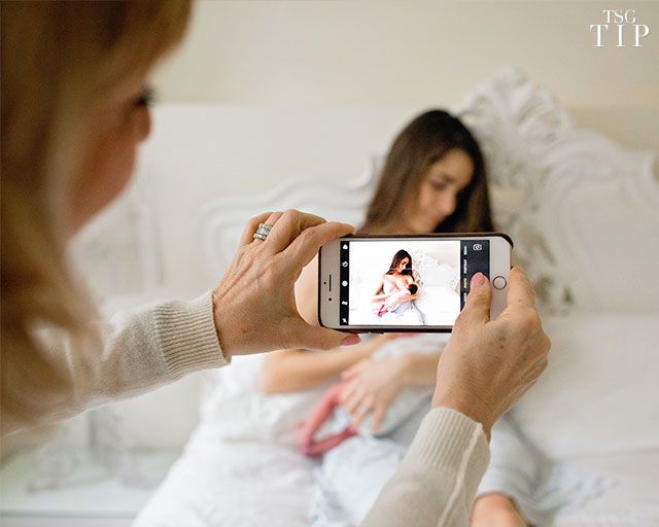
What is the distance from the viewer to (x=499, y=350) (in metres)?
0.54

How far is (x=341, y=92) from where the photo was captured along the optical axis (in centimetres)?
137

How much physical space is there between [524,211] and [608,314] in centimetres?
22

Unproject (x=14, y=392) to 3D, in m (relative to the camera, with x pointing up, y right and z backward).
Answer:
(-0.08, -0.20, -0.45)

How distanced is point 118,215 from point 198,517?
2.27 feet

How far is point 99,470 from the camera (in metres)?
1.26

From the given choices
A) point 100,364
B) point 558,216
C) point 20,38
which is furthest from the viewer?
point 558,216

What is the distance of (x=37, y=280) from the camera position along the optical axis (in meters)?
0.40

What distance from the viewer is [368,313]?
2.39 feet

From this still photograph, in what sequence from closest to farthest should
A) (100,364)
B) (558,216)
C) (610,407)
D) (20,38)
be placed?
(20,38) → (100,364) → (610,407) → (558,216)

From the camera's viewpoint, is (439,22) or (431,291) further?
(439,22)

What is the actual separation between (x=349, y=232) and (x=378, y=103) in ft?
2.40

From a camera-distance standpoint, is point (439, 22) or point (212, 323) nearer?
point (212, 323)

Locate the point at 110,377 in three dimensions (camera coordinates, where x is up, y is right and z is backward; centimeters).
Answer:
(-10, -20, -65)

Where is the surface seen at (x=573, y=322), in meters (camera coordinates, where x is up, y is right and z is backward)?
(-0.10, 0.40, -1.18)

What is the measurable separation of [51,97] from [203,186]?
3.39 feet

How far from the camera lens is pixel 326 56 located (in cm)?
135

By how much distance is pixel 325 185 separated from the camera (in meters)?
1.33

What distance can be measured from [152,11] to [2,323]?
7.8 inches

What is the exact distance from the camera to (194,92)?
1428mm

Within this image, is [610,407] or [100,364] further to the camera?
[610,407]

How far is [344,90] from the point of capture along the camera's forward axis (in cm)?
137

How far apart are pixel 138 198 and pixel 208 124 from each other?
199 millimetres
